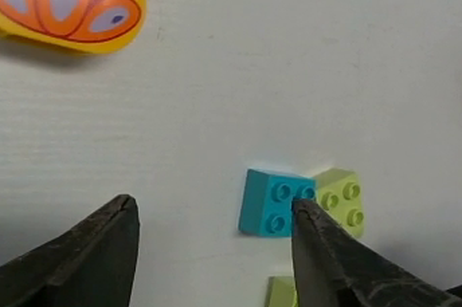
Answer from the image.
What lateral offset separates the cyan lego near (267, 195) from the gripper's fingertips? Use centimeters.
2.2 cm right
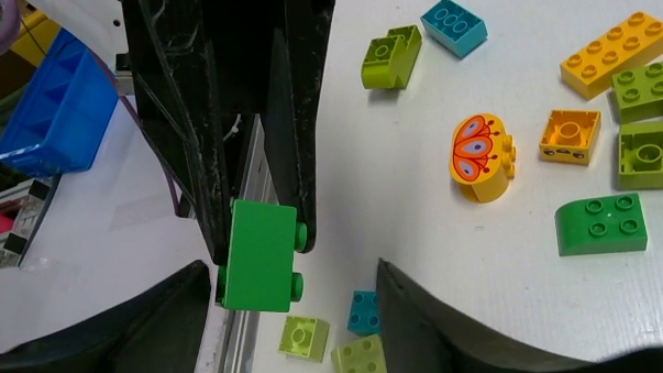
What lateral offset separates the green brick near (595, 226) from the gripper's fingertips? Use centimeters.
18.6 cm right
